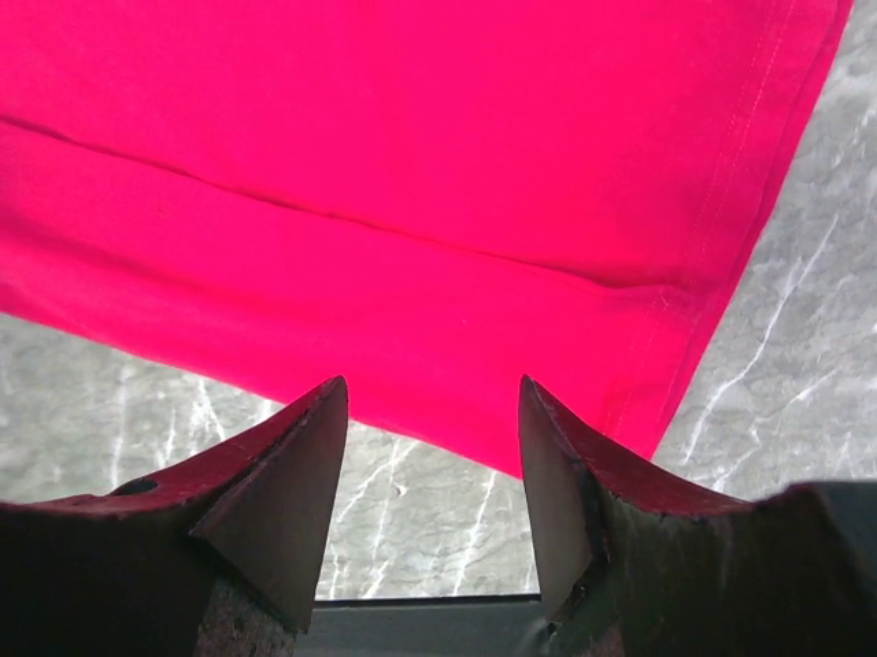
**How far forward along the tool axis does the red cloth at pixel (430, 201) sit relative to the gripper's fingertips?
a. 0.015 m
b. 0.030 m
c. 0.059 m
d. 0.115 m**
d

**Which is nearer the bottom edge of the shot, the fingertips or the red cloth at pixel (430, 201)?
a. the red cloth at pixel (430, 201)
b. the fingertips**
b

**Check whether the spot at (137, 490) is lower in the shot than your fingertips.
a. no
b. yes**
b

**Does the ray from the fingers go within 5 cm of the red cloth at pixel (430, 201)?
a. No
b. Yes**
b

